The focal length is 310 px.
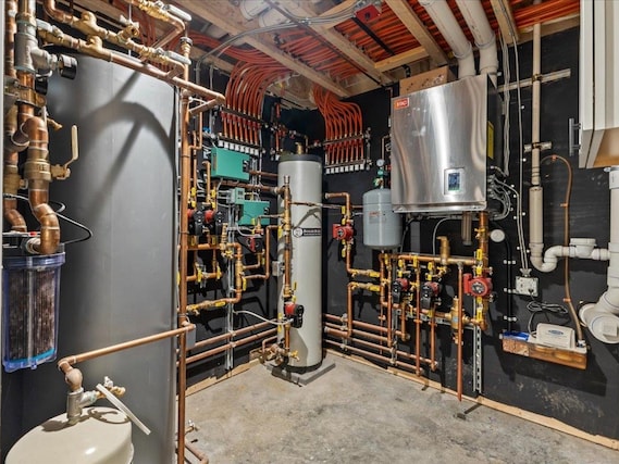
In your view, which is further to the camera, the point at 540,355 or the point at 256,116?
the point at 256,116

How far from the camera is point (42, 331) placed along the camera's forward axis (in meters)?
0.84

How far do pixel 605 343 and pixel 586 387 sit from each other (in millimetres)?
318

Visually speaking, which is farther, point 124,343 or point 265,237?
point 265,237

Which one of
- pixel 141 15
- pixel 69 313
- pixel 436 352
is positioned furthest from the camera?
pixel 436 352

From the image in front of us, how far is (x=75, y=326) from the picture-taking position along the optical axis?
1002 millimetres

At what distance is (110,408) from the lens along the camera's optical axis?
1.05 meters

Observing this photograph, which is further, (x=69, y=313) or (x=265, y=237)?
(x=265, y=237)

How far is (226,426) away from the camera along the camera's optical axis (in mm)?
2041

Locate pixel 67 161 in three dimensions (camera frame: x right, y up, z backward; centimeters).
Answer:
(-81, 24, -101)

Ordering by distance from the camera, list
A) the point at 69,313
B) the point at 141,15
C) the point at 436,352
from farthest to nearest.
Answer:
1. the point at 436,352
2. the point at 141,15
3. the point at 69,313

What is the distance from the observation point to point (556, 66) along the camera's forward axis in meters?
2.22

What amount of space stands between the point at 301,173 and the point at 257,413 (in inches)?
78.0

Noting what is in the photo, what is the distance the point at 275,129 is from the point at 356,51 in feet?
3.70

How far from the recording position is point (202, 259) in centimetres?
261

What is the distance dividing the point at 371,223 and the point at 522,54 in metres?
1.65

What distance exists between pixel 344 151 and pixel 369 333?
1847 mm

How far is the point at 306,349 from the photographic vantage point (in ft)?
9.36

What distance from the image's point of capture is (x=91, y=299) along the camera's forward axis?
1026 mm

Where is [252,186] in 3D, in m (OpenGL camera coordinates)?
(-0.54, 0.43, -2.91)

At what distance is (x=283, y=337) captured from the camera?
2.89 m

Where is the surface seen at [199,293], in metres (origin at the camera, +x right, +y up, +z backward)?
(-0.93, -0.52, -2.57)

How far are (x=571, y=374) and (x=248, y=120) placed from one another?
320cm
